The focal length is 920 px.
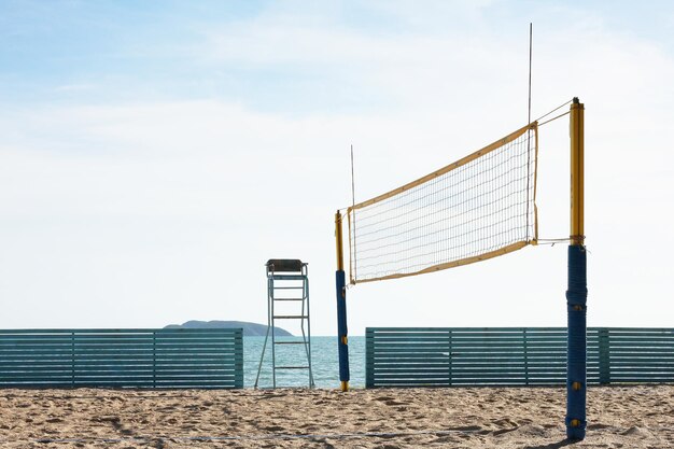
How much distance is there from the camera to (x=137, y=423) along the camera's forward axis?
27.2 ft

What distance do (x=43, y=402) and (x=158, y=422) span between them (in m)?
2.42

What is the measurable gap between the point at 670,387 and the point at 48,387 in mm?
8498

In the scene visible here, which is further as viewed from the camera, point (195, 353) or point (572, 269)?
point (195, 353)

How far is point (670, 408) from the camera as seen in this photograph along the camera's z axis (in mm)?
9430

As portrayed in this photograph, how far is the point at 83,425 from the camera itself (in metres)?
8.17

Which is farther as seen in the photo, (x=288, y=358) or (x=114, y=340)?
(x=288, y=358)

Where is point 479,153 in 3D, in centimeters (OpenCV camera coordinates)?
(134, -67, 862)

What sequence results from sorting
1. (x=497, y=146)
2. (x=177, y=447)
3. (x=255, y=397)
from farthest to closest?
1. (x=255, y=397)
2. (x=497, y=146)
3. (x=177, y=447)

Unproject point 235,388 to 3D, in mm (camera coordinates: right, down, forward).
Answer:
(-1375, 2211, 12367)

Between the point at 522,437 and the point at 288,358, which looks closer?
the point at 522,437

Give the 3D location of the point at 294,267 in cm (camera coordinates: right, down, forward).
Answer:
(-58, 58, 1238)

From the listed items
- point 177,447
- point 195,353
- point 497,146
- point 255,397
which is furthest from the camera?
point 195,353

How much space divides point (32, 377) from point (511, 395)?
6.45 m

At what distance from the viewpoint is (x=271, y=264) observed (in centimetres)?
1228

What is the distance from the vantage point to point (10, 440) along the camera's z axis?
7.27 m

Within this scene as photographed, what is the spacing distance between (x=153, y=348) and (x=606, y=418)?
644 cm

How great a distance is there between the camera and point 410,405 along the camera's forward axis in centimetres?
948

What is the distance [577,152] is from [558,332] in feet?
20.7

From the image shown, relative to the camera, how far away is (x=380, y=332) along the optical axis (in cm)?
1250

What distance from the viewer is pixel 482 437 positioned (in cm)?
719

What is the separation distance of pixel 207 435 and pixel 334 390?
4.25m

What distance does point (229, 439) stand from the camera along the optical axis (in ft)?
23.5
